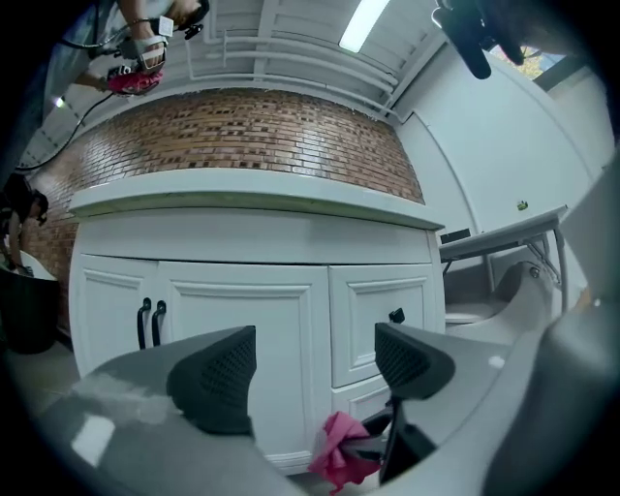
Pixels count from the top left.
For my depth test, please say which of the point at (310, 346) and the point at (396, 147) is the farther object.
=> The point at (396, 147).
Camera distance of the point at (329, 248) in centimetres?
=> 25.7 cm.
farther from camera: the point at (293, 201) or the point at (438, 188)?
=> The point at (438, 188).
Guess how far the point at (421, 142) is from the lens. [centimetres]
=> 109.0 cm.
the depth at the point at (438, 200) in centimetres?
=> 102.5 cm.
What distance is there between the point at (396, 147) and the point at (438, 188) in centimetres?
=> 63.1 cm.
